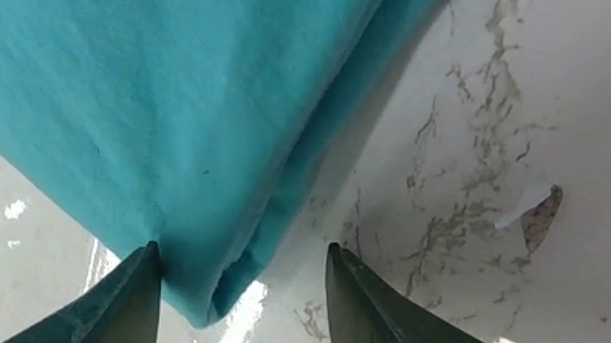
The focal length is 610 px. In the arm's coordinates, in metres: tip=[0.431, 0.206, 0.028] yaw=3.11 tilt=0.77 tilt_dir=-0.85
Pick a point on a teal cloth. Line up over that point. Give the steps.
Teal cloth: at (153, 0)
Where the gripper would land: (252, 257)
Gap right in the image: about -0.016 m
Gap up in the image: about 0.063 m
Image right, in the arm's axes = (cos(yaw), sin(yaw)) = (cos(3.11), sin(3.11)) = (-1.000, 0.032)
Image up, in the arm's axes = (-sin(yaw), cos(yaw)) = (-0.032, -1.000)
Move = gap right * image right + gap up * image up = -0.016 * (-1.000, 0.032) + 0.063 * (-0.032, -1.000) = (0.014, -0.064) m
New position = tip + move = (0.431, 0.206) + (0.014, -0.064) = (0.445, 0.142) m
Distance to move = sqrt(0.014^2 + (-0.064)^2) = 0.066 m
Lined up before moving (within 0.02 m)? 0.066 >= 0.02, so no
